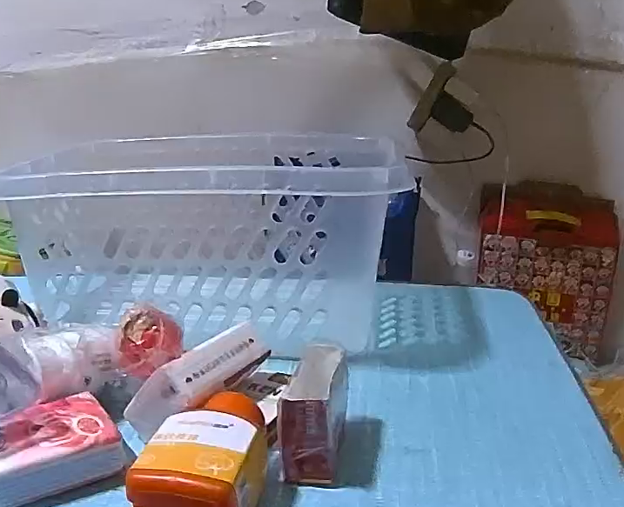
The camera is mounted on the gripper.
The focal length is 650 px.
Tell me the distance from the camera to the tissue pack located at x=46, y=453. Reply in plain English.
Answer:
270 millimeters.
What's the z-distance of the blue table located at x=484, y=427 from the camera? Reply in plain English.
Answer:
It's 349 millimeters away.
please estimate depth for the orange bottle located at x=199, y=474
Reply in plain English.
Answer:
The orange bottle located at x=199, y=474 sits about 238 millimeters away.
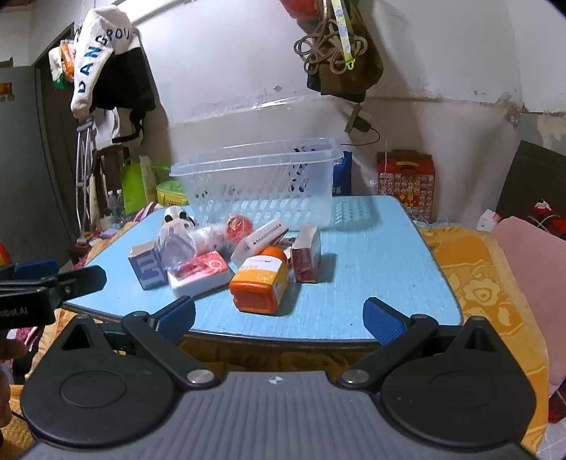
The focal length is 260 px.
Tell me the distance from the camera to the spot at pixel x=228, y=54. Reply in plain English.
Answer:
1016 millimeters.
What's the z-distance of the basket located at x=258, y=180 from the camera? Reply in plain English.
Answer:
It's 390 millimeters away.
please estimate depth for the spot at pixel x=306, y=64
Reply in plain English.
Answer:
The spot at pixel x=306, y=64 sits about 817 millimeters away.
